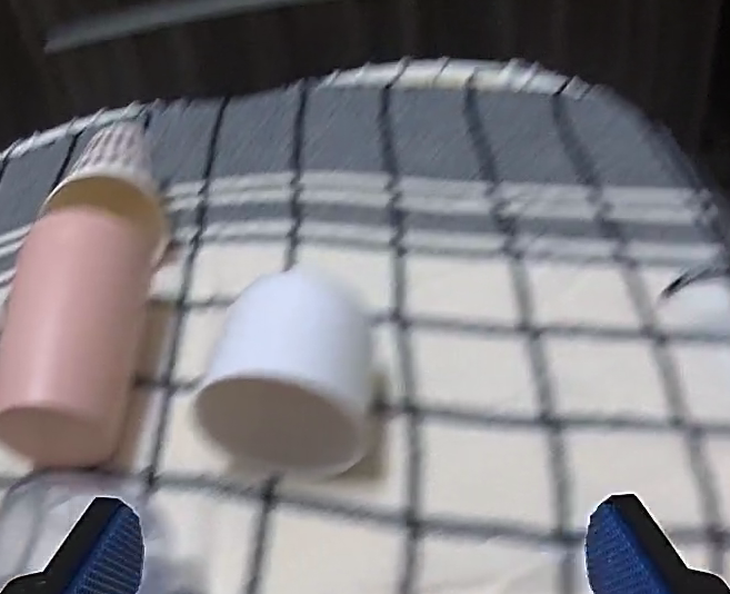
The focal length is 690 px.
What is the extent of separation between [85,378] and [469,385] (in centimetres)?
16.6

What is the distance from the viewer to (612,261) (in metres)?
0.34

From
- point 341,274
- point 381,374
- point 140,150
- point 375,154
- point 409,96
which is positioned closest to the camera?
point 381,374

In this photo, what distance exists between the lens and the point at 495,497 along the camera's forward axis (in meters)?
0.26

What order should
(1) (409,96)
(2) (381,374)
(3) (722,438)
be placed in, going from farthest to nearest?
1. (1) (409,96)
2. (2) (381,374)
3. (3) (722,438)

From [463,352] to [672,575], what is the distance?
229 mm

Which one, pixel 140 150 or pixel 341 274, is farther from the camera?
pixel 140 150

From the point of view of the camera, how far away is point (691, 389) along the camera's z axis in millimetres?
279

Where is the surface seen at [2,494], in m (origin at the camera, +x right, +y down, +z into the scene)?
(-0.172, 0.092, 0.284)

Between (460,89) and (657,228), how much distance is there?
7.60 inches

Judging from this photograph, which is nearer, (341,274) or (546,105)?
(341,274)

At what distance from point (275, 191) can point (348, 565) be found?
0.25m

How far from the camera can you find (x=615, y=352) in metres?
0.30

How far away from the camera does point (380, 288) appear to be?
349mm

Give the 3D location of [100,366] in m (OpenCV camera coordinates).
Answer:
(-0.113, 0.029, 0.276)

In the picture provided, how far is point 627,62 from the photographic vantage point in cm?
93.8

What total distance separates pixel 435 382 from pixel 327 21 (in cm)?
74.7

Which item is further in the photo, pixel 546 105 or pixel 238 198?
pixel 546 105

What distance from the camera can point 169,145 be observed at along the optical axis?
0.48 m

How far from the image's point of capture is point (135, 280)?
31.4 cm

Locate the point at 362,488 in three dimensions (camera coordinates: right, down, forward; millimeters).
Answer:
(-1, 77, 269)

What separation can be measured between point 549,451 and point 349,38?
79.4 cm

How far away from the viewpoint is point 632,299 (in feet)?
1.05
